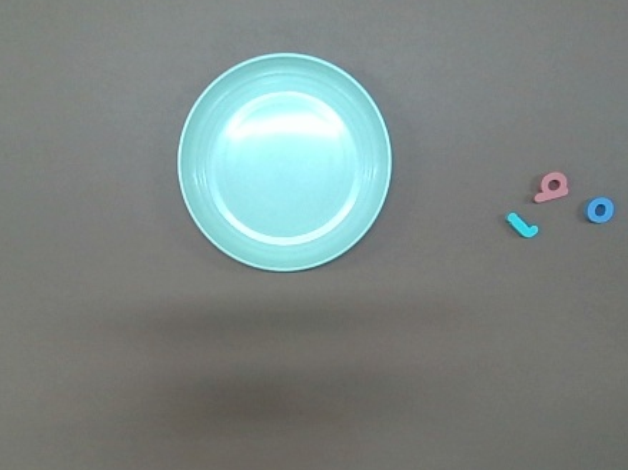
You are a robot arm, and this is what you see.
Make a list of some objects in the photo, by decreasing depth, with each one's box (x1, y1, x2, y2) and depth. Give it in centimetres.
blue plastic letter: [506, 213, 539, 239]; 53.6 cm
blue plastic letter: [587, 197, 615, 224]; 53.3 cm
pink plastic letter: [534, 171, 569, 203]; 53.2 cm
light turquoise plate: [179, 54, 392, 271]; 52.9 cm

